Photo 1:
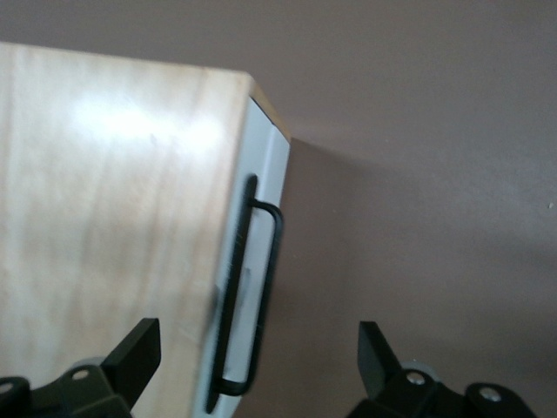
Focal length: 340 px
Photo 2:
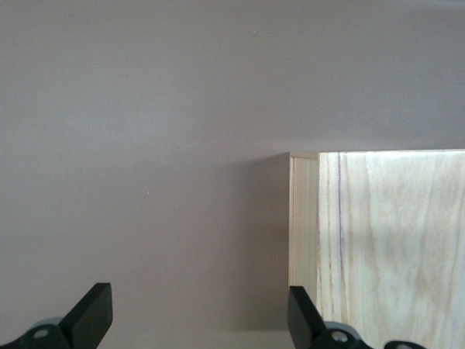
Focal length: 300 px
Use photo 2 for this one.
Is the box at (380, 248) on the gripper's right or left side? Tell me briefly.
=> Looks like right.
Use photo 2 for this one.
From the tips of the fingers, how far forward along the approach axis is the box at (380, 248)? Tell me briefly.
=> 28.1 centimeters.
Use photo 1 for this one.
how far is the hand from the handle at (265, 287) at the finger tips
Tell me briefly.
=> 11.1 centimeters.
